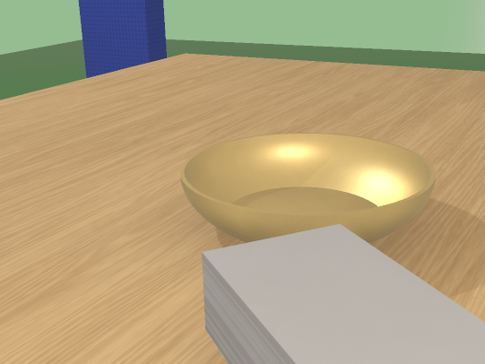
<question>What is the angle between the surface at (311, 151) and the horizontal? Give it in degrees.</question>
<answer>64</answer>
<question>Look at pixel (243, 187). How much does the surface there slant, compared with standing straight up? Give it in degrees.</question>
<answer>54</answer>
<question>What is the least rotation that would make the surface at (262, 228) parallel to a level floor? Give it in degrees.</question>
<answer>69</answer>
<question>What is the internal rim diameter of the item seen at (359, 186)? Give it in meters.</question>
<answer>0.124</answer>
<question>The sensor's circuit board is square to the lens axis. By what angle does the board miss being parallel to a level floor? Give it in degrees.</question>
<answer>70</answer>
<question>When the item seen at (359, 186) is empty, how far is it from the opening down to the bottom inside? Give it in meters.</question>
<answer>0.028</answer>
